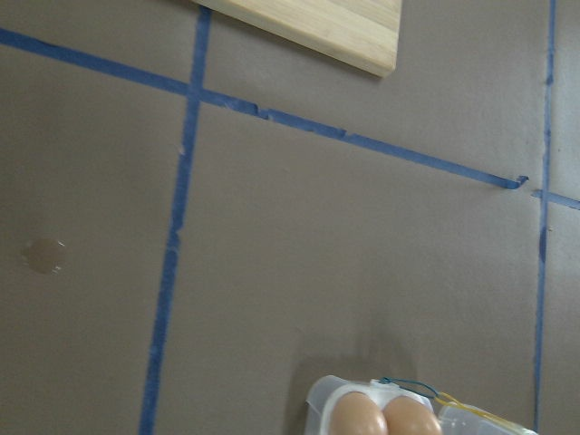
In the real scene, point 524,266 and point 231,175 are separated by 32.9 centimeters, point to point.
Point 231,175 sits 32.6 centimeters from the camera.
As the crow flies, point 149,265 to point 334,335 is 16.1 centimeters.
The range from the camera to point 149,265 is 29.8 centimeters.
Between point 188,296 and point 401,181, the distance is 21.7 centimeters.
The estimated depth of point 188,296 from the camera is 30.7 centimeters.
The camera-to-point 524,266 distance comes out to 44.8 centimeters.
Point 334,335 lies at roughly 35.3 centimeters from the camera.
